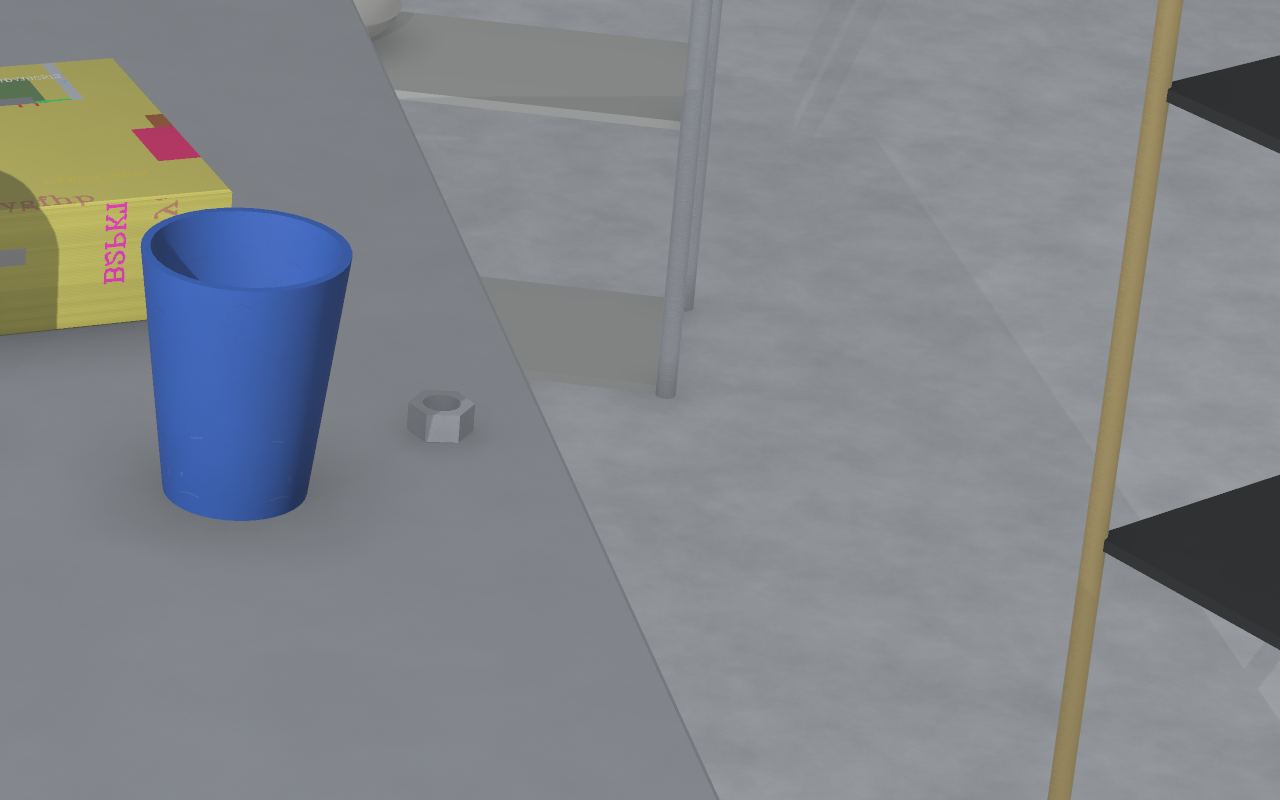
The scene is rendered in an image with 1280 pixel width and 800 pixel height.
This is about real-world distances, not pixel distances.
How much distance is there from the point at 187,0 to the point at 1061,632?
1.337 metres

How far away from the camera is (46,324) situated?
154.8 centimetres

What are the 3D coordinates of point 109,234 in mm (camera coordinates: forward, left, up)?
(1543, 181, 56)

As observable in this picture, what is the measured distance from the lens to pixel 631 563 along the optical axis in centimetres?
310.8

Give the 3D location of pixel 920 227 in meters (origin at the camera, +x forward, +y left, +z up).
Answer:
(3.697, -0.229, 0.141)

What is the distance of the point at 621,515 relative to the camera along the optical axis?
3.174 metres

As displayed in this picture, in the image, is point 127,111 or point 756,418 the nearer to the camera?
point 127,111

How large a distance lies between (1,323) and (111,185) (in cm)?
6.1

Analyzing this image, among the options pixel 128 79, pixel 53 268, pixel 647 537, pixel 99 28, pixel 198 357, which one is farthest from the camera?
pixel 647 537

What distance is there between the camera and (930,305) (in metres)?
3.553

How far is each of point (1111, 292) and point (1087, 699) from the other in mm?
689

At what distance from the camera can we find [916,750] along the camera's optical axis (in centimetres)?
290.3

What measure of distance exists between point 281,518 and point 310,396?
0.140 ft

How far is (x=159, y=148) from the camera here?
1584 mm

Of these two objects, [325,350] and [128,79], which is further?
[128,79]

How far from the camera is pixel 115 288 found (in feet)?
5.096

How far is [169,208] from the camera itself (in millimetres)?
1549
